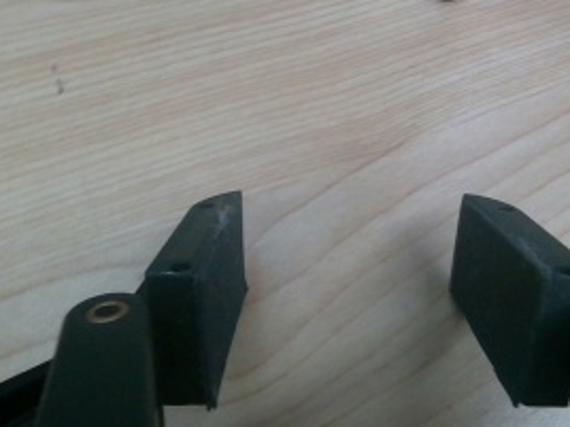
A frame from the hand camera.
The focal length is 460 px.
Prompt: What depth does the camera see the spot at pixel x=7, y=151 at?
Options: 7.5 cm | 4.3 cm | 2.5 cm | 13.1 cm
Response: 13.1 cm

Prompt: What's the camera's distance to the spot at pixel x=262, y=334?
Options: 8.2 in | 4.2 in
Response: 4.2 in

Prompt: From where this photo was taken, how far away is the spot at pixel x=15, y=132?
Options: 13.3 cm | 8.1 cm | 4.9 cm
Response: 13.3 cm

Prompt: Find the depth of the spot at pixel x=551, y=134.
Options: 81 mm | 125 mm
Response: 125 mm

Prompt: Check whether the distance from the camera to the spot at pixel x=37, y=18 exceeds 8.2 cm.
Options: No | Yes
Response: Yes

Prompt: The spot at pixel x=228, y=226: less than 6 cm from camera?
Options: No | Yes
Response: No

